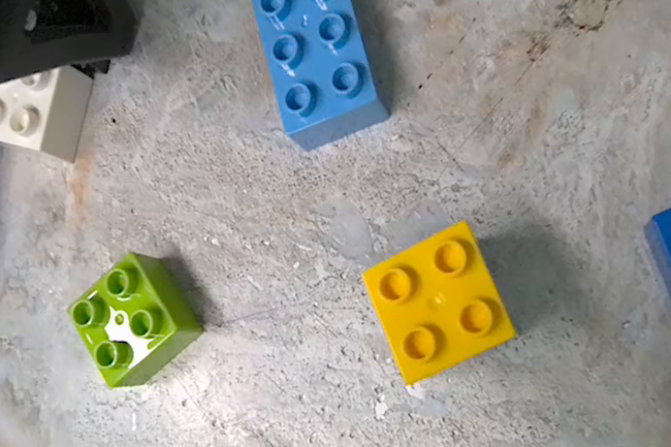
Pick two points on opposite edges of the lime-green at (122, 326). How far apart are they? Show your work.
Physical span ≈ 3.7 cm
Edges: (86, 348), (182, 292)
Span in pixels = √((182 - 86)² + (348 - 292)²) = 111 px
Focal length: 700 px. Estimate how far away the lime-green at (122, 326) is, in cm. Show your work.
Distance = focal length × physical span / span in pixels = 700 × 3.7 / 111 = 23.3 cm
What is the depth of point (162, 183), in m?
0.250
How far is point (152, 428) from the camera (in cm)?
24.7
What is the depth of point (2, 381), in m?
0.266
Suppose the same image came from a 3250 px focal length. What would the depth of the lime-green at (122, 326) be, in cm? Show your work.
Distance = focal length × physical span / span in pixels = 3250 × 3.7 / 111 = 108.3 cm
